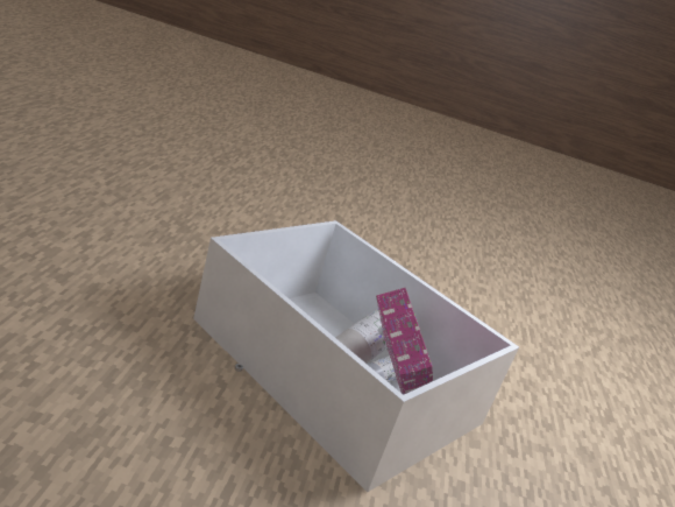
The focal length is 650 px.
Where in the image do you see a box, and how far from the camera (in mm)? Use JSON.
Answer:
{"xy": [404, 340], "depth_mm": 1227}

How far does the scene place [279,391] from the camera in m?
1.353

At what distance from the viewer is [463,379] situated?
125.9 cm

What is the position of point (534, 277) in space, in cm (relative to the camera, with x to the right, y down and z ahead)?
(72.1, 8.9, 235.0)

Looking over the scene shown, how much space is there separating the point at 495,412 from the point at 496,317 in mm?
490

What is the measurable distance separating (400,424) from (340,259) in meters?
0.649

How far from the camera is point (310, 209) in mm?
2342

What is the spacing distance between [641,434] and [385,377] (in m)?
0.709

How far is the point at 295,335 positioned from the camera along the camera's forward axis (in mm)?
1295

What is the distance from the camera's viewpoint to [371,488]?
1214 millimetres

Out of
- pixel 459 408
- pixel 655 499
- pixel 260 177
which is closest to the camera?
pixel 459 408

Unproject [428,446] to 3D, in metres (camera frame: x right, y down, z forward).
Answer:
(0.186, 0.394, 1.315)

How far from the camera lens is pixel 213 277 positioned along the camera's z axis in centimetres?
146.9

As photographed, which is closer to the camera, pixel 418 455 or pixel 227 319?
pixel 418 455

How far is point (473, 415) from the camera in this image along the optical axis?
141.0 centimetres

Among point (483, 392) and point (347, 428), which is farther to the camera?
point (483, 392)

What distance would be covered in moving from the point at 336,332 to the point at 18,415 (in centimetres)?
76.0

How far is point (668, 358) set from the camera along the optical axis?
2.062 m
